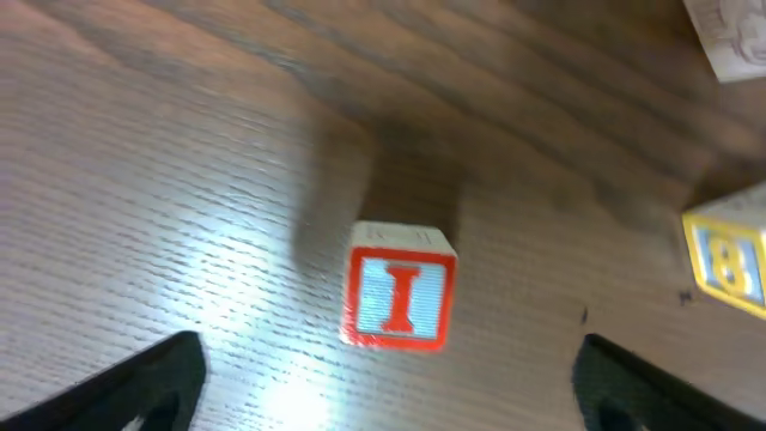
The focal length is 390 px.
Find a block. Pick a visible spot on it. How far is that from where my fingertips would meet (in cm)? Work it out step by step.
Where the fingertips would meet: pixel (382, 354), depth: about 9.5 cm
Block: pixel (402, 256), depth: about 10.5 cm
Forward = object depth - fingertip depth = 10.5 - 9.5 = 1.0 cm
Right of the fingertips: about 0.5 cm
Down from the fingertips: about -2.3 cm
Total distance = sqrt(forward^2 + right^2 + down^2) = sqrt(1.0^2 + 0.5^2 + (-2.3)^2) = 2.6 cm
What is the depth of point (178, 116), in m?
0.125
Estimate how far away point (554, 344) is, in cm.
14.5
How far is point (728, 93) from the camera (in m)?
0.129
